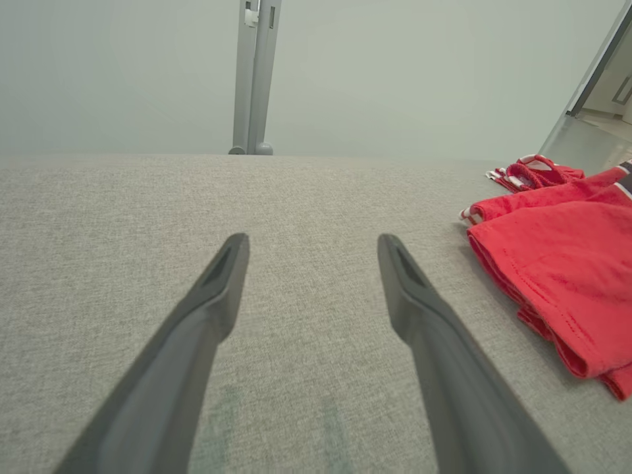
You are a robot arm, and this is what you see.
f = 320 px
Quick one: depth of the surface at [23, 177]?
(A) 500 millimetres
(B) 113 millimetres
(C) 237 millimetres
(D) 1052 millimetres

C

The surface at [224, 231] closer than the surface at [20, 345]?
(A) Yes
(B) No

B

Looking at this photo, is the surface at [268, 228] or the surface at [316, 189] farther from where the picture was taken?
(A) the surface at [316, 189]
(B) the surface at [268, 228]

A

From this vantage point, how far off is the surface at [61, 198]?
(A) 131 millimetres
(B) 221 millimetres

B

From the viewpoint of this shot, is the surface at [188, 381] under 100 millimetres away?
(A) Yes
(B) No

A

Not the pixel distance, the real one: how far is the surface at [316, 189] from the surface at [61, 198]?
(A) 205 millimetres
(B) 117 millimetres

A

need distance the surface at [23, 177] to the surface at [224, 231]
(A) 173 millimetres
(B) 57 millimetres
(C) 99 millimetres

A

How far do you reckon the surface at [268, 228] is from the surface at [20, 345]?
(A) 225 millimetres
(B) 154 millimetres

B

